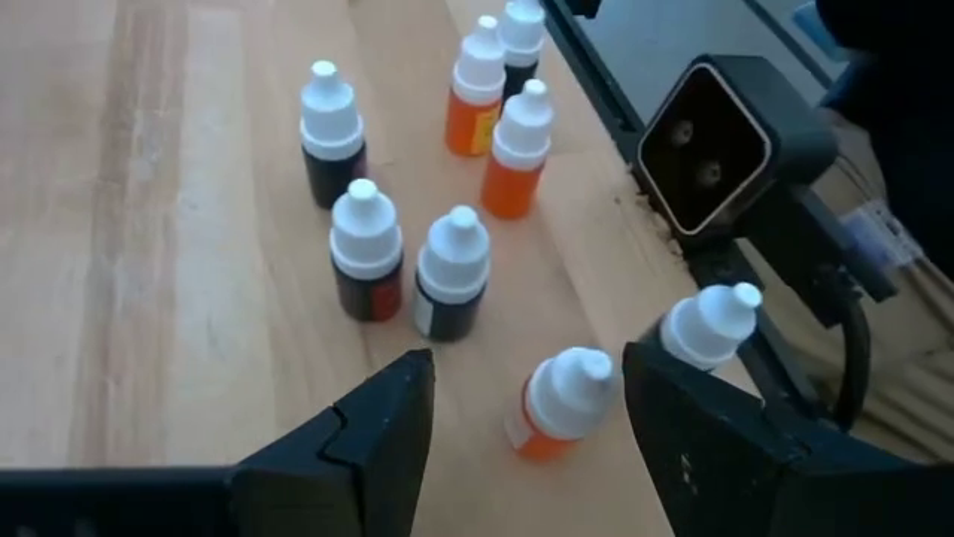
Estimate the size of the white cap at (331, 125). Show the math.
Real size: about 2.6 cm
Endpoints: (331, 63), (331, 160)
Size in pixels = 160 - 63 = 97 px
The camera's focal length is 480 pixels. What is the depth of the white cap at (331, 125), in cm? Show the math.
Depth = focal length * real size / size in pixels = 480 * 2.6 / 97 = 12.9 cm
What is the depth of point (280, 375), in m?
0.13
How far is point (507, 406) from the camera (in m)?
0.14
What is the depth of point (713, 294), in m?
0.11
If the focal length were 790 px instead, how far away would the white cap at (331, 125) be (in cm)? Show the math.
Depth = focal length * real size / size in pixels = 790 * 2.6 / 97 = 21.2 cm
